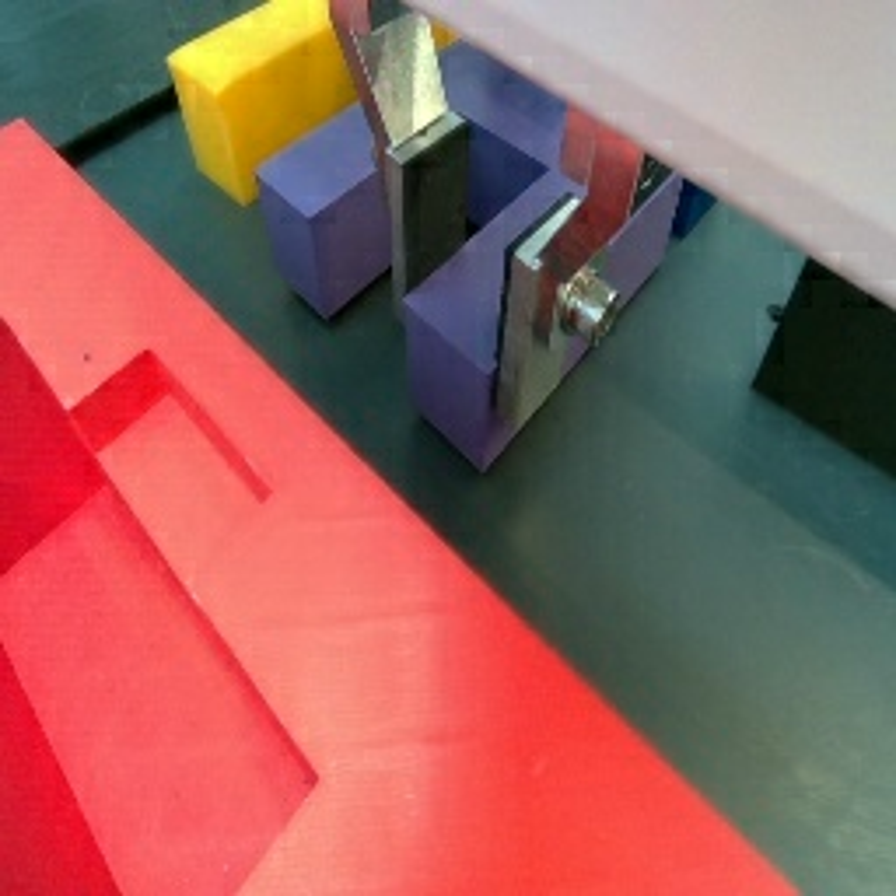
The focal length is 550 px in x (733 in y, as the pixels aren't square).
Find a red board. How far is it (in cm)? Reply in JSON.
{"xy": [453, 750], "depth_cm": 7.0}
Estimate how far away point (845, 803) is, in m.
0.11
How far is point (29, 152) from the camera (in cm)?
14.5
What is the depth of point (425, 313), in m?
0.15
